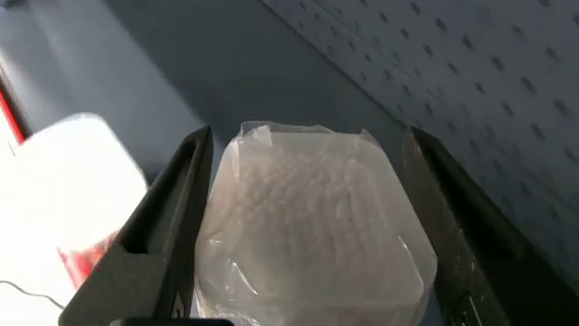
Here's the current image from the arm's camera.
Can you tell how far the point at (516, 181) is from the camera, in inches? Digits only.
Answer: 11.8
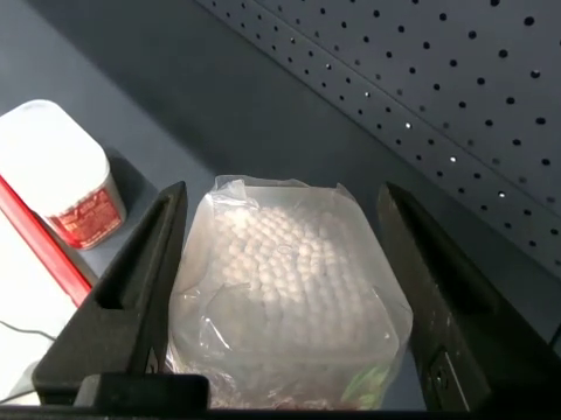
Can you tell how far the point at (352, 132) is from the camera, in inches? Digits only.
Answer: 15.7
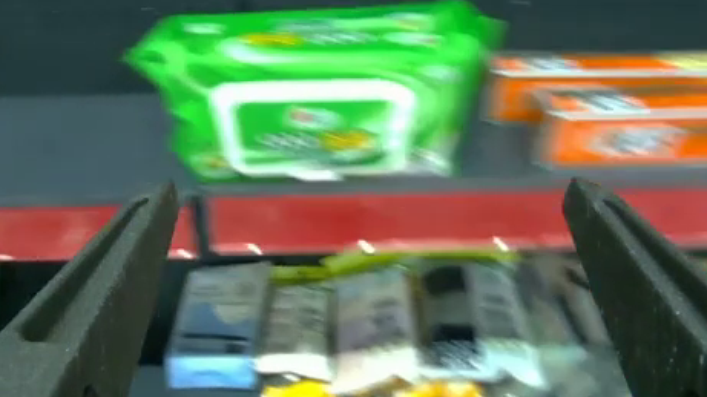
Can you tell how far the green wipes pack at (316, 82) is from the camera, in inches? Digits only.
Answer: 11.4
